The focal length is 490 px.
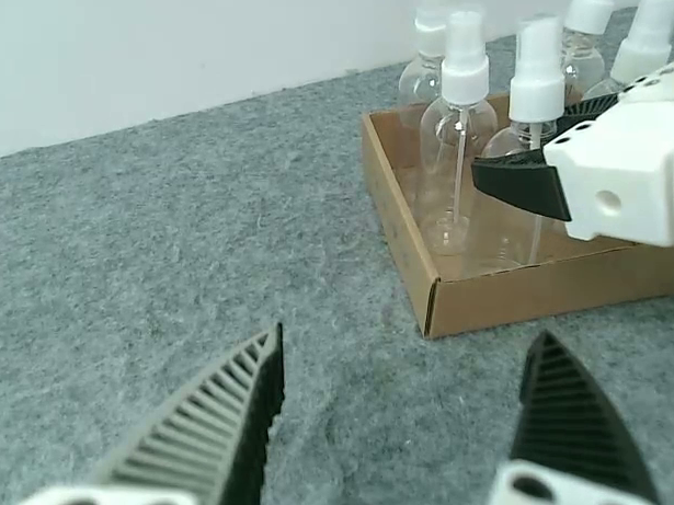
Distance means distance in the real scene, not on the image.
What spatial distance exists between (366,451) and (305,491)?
3.5 centimetres

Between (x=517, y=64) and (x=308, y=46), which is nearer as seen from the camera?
(x=517, y=64)

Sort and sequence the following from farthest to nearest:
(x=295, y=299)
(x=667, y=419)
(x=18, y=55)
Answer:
(x=18, y=55) → (x=295, y=299) → (x=667, y=419)

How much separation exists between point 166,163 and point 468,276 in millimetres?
314

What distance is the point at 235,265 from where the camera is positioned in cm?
34.6

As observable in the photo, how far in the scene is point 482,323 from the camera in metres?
0.28

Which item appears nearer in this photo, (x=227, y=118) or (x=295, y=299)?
(x=295, y=299)

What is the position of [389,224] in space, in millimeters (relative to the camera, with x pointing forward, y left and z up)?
(327, -35, 19)

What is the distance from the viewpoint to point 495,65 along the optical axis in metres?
0.52

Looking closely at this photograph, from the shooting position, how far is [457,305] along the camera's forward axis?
267 mm

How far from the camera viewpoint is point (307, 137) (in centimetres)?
46.2

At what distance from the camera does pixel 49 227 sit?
1.308 feet

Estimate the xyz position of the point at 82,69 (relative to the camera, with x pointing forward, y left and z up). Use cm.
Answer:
(47.3, 24.2, 17.4)

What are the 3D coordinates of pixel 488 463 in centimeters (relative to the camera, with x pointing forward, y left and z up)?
(23.7, -7.2, -10.1)

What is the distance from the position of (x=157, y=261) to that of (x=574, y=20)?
0.32 m

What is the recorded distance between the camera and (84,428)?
10.61 inches

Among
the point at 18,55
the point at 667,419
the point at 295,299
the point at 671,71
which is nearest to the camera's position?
the point at 671,71

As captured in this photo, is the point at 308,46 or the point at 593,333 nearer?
the point at 593,333

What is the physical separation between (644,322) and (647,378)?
36 mm

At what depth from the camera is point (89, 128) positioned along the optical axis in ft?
1.68

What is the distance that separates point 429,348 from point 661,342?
12.7 cm

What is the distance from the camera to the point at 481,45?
0.802ft
